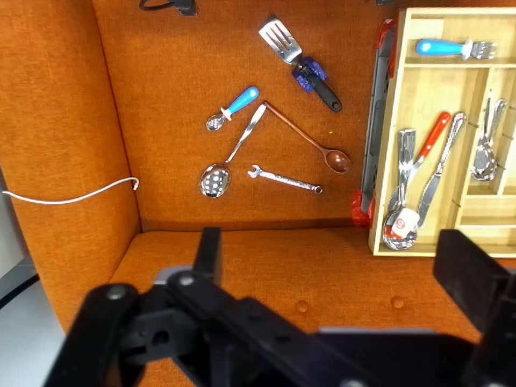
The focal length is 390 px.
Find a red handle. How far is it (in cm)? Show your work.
Location: (443, 120)
Edges: (422, 157), (447, 112)
Apparent size = √((447 − 422)² + (157 − 112)²) = 51 px
True size ≈ 7.8 cm
Depth = focal length × true size ÷ apparent size = 390 × 7.8 ÷ 51 = 59.6 cm
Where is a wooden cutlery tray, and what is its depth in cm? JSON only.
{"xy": [438, 84], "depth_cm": 61.9}
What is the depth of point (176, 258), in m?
0.805
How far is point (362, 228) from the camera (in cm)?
82.9
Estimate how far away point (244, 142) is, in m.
0.796
